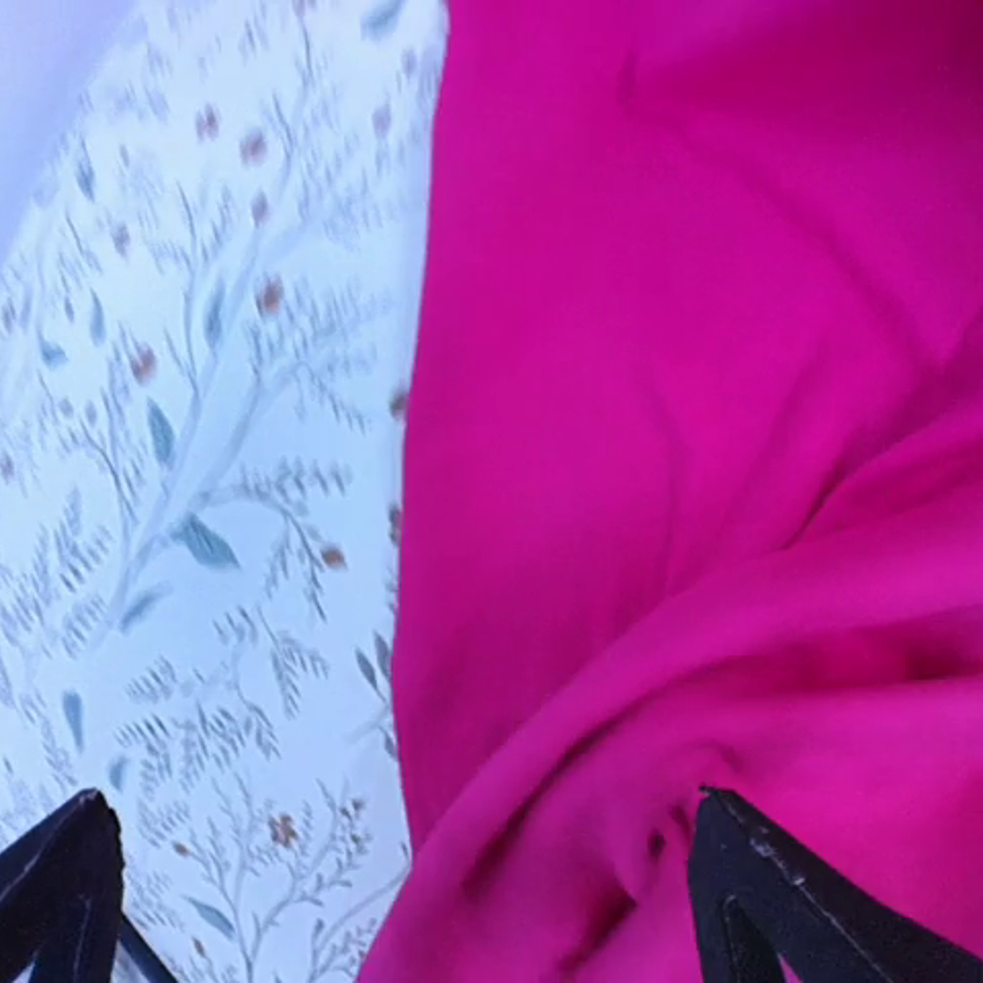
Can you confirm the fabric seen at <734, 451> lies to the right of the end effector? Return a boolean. True
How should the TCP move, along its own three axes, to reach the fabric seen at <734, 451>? 8.5 centimeters to the right, 2.2 centimeters up, 9.3 centimeters forward
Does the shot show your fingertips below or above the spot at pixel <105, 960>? Above
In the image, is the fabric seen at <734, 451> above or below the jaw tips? Above
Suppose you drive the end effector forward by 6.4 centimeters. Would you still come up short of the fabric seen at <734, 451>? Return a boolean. True
